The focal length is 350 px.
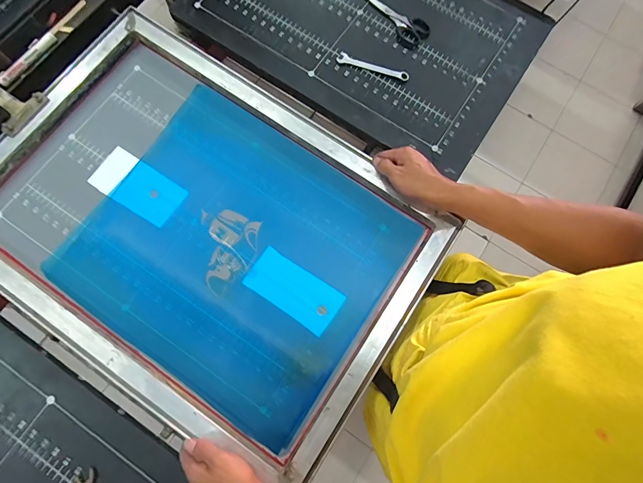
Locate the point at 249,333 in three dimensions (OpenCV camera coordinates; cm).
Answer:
(-10.4, 13.4, 50.9)

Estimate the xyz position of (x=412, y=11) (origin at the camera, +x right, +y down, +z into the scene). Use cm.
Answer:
(16.8, -42.6, 64.6)

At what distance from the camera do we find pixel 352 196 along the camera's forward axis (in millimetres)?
563

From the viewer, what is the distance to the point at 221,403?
0.488 m

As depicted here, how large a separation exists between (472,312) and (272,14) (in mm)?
618

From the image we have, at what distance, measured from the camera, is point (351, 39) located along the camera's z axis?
0.646 metres

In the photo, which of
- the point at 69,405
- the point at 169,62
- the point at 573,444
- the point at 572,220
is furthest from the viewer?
the point at 169,62

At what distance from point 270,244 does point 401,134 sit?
0.285m

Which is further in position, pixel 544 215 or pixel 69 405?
pixel 69 405

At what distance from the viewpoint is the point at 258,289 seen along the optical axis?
0.520 meters

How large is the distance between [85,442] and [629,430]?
58.9cm

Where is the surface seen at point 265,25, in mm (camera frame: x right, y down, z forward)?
(-102, -395, 641)

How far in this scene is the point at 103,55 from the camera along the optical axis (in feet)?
1.933

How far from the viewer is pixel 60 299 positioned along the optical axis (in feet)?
1.674

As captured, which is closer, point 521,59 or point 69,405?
point 69,405

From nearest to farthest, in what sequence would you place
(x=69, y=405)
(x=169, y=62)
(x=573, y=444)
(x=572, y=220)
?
(x=573, y=444), (x=572, y=220), (x=69, y=405), (x=169, y=62)

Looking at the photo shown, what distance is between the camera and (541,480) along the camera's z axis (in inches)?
7.59

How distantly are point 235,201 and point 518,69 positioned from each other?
0.554m

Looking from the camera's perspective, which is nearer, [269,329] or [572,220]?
[572,220]

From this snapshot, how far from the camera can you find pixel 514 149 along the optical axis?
5.127 ft

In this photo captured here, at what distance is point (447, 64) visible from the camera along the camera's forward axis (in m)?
0.628

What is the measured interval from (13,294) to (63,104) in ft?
1.007

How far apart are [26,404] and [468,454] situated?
569 mm
